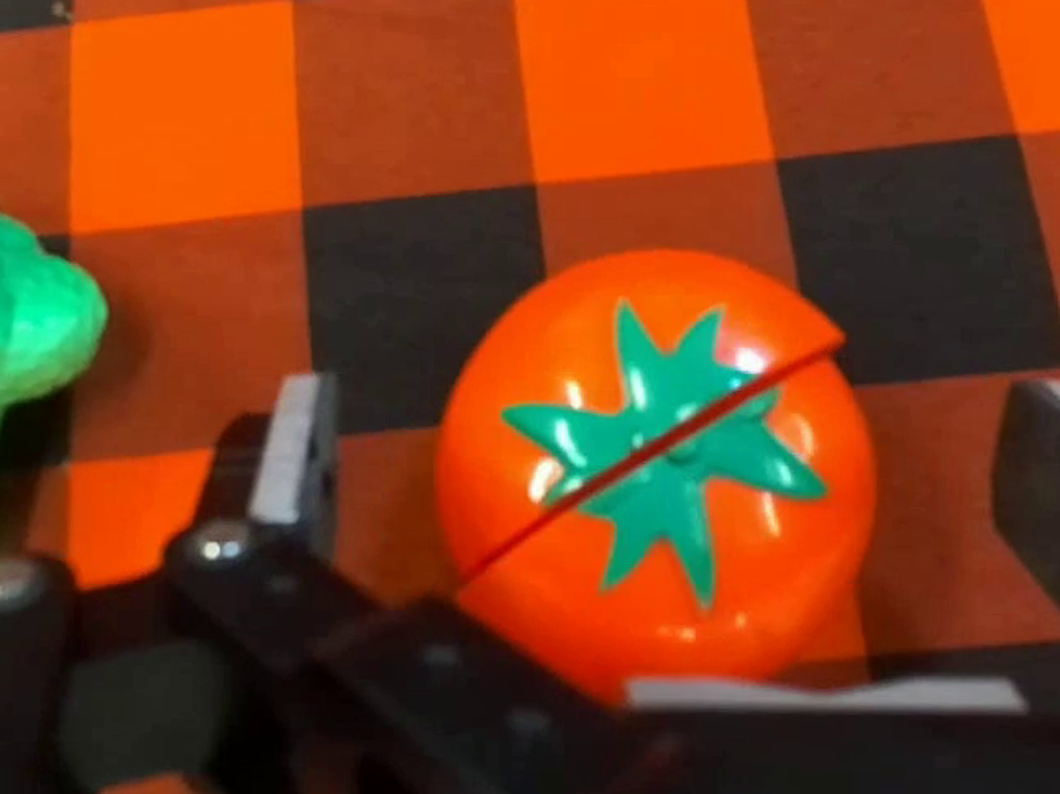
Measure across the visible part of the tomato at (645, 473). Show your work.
Actual size ≈ 5.4 cm
Endpoints: (440, 506), (866, 438)
Apparent size = √((866 - 440)² + (506 - 438)²) = 431 px
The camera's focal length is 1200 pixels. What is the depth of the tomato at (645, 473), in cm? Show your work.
Depth = focal length × actual size / apparent size = 1200 × 5.4 / 431 = 15.0 cm
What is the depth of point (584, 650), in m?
0.144
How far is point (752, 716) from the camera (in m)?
0.096
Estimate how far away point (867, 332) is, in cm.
19.5
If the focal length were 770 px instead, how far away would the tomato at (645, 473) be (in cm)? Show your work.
Depth = focal length × actual size / apparent size = 770 × 5.4 / 431 = 9.6 cm
